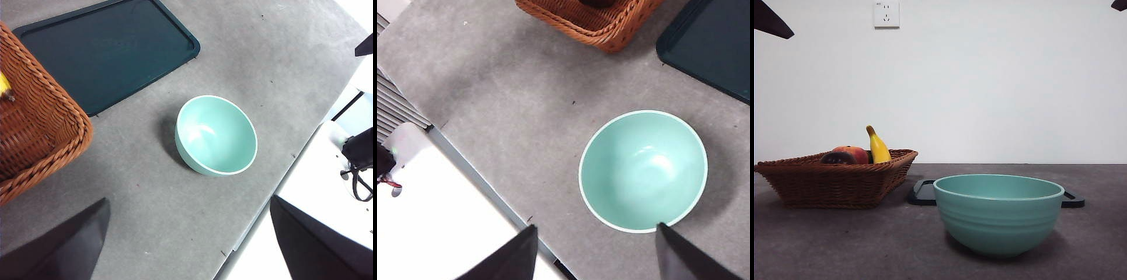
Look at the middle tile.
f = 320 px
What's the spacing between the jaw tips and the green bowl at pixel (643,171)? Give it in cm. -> 24 centimeters
